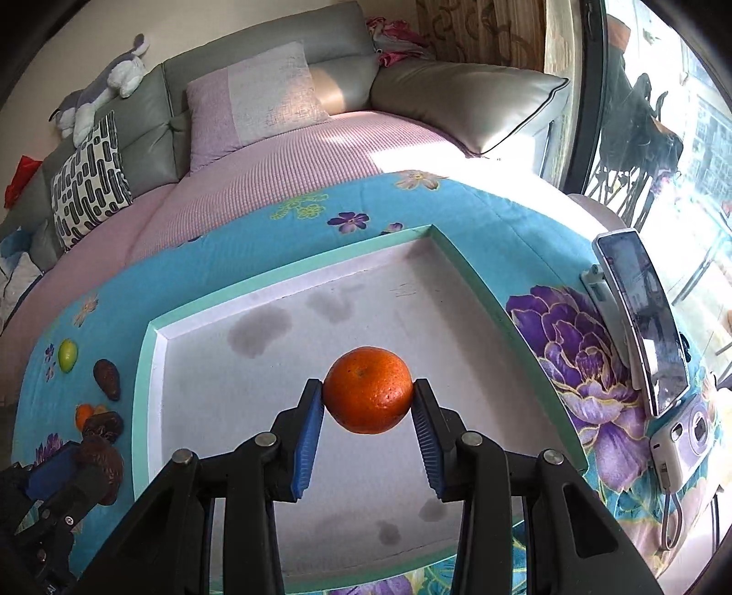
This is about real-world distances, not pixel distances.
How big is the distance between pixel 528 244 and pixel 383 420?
24.6cm

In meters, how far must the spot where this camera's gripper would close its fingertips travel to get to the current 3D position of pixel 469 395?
0.09

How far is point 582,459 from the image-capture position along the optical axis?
0.11 m

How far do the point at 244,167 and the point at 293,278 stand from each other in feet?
1.33

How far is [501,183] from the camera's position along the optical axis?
33.2 centimetres

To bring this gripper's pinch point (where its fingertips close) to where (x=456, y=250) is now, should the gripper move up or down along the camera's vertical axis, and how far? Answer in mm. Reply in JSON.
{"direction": "up", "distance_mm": 89}

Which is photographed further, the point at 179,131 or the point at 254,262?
the point at 179,131

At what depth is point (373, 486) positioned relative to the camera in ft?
0.49

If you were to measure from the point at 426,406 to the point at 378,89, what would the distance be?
952 mm

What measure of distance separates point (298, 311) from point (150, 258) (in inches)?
12.75

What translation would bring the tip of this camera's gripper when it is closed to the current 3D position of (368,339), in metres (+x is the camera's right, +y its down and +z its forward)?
(0.002, -0.018, 0.082)

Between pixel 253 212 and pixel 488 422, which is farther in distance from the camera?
pixel 253 212

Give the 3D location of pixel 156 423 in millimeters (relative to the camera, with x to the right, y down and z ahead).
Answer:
(-179, 93, 179)

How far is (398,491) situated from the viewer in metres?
0.14

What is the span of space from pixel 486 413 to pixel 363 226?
0.23 meters

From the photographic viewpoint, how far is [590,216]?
272 mm

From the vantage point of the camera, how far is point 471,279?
0.673 feet

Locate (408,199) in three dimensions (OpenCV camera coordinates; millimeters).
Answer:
(55, -144, 325)

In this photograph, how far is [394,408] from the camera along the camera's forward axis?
10.5 centimetres

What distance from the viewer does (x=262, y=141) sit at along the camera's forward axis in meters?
0.59

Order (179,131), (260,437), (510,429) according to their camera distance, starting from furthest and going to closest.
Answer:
(179,131) → (510,429) → (260,437)

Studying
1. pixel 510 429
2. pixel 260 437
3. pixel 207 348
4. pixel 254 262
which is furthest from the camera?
pixel 254 262

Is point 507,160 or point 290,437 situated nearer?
point 290,437

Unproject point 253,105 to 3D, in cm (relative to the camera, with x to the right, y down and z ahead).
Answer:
(-29.2, -55.1, 54.1)

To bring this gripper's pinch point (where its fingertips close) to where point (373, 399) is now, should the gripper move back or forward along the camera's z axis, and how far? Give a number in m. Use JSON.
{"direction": "back", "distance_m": 0.025}

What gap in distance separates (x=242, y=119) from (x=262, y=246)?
0.53 metres

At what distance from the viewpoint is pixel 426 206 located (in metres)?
0.31
